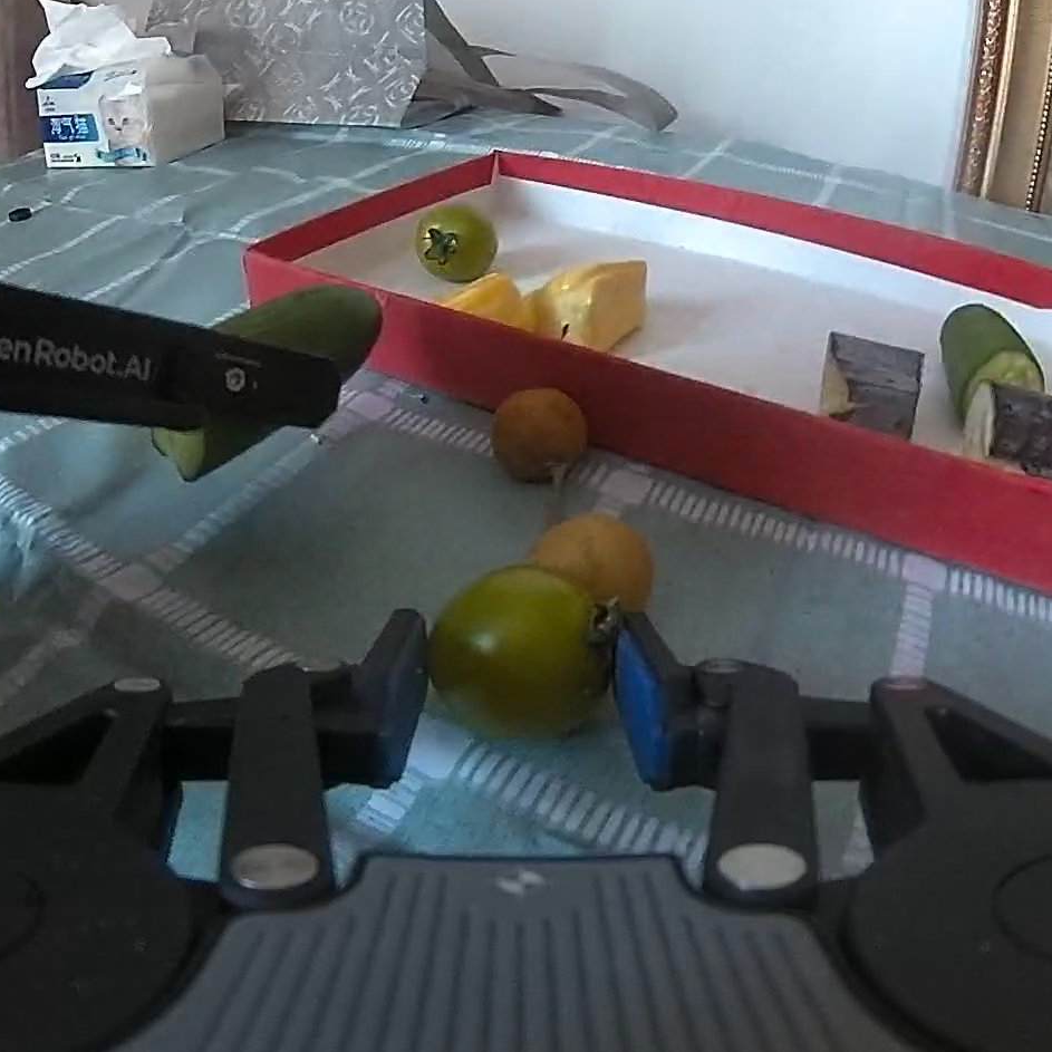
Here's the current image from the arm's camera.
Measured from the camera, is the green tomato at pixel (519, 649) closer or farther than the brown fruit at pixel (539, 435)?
closer

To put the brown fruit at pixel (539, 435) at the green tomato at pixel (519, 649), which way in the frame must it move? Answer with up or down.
down

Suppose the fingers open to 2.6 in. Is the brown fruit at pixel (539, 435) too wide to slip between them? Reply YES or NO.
NO

